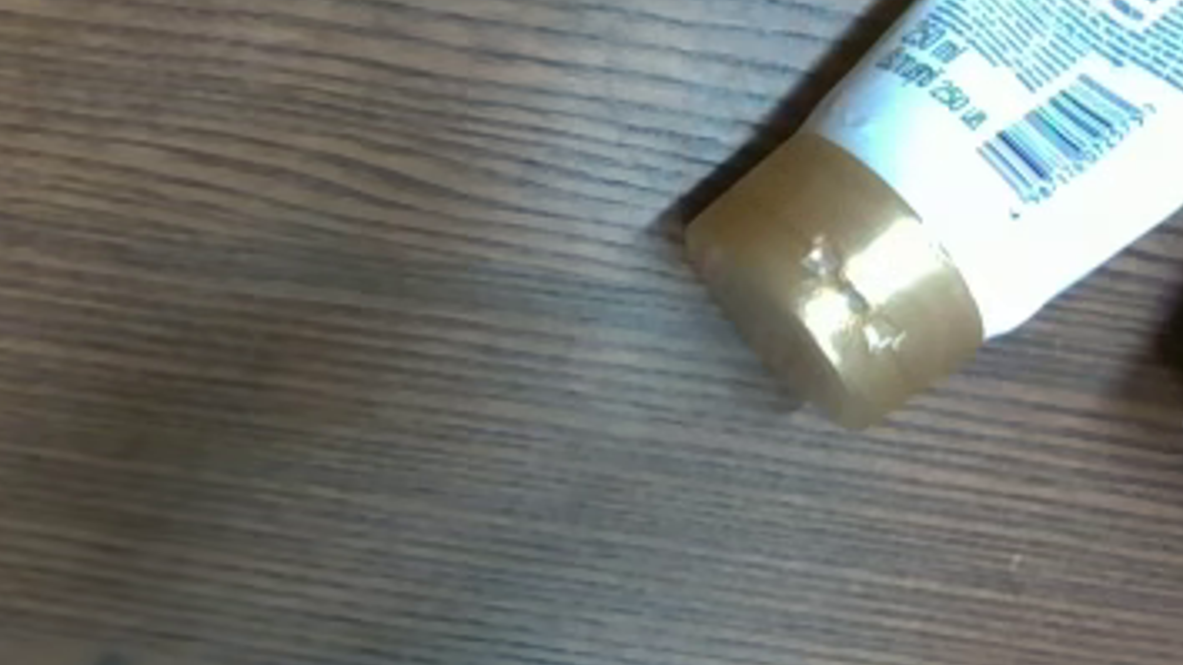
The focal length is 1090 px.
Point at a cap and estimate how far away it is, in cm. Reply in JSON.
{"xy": [843, 292], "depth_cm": 17.0}
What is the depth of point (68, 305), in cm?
22.2
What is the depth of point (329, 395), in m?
0.223
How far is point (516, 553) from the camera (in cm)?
22.7
